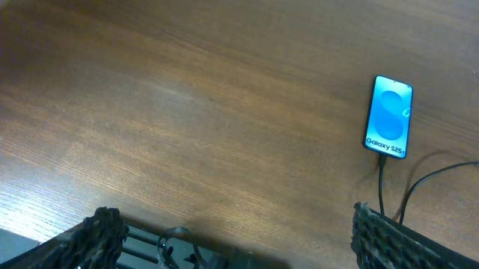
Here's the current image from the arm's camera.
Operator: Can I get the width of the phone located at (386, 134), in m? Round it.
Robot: 0.08 metres.
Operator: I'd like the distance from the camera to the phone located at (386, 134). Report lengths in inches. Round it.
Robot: 17 inches.
